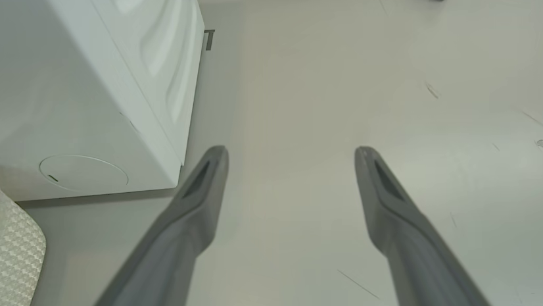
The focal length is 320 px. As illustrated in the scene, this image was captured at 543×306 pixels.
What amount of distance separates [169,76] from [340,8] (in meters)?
0.506

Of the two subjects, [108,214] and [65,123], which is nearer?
[65,123]

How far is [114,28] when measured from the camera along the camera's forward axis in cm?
32.9

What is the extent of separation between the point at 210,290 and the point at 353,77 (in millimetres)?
459

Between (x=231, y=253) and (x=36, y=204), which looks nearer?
(x=231, y=253)

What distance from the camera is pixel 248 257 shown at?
454 mm

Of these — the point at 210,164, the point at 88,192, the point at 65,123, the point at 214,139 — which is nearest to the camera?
the point at 210,164

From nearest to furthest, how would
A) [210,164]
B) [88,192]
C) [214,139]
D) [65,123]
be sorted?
[210,164] < [65,123] < [88,192] < [214,139]

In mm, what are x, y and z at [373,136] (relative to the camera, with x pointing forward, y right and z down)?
(555, 176, -30)

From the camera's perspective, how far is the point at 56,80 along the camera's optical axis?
0.992 ft

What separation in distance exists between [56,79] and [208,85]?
365 mm

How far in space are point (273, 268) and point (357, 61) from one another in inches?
17.73

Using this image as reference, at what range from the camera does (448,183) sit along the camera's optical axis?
495mm

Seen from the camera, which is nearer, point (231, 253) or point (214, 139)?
point (231, 253)

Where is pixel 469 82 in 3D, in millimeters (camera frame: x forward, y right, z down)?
(613, 390, -139)

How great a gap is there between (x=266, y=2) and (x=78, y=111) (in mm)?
615

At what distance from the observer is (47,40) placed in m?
0.265

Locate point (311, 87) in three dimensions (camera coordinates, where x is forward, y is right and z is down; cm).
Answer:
(63.1, 8.0, -13.2)

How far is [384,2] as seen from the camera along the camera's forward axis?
2.567 feet

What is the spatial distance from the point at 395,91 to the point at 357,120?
10.9 centimetres

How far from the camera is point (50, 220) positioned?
0.503m

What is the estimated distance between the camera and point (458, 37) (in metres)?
0.691

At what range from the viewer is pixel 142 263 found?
67mm
